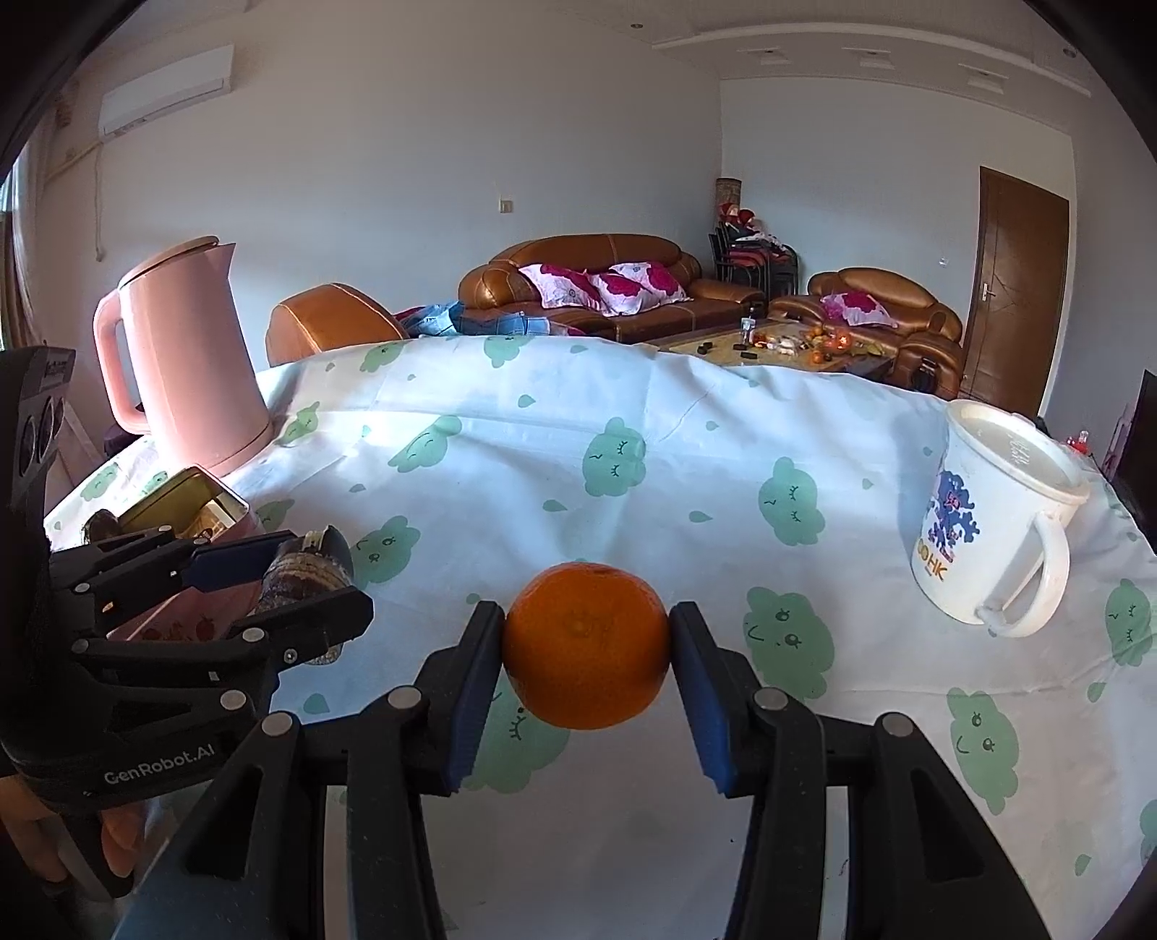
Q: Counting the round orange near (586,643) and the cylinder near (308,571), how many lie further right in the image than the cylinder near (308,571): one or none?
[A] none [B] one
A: [B]
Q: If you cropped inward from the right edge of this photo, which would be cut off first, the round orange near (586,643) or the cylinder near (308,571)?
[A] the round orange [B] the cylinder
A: [A]
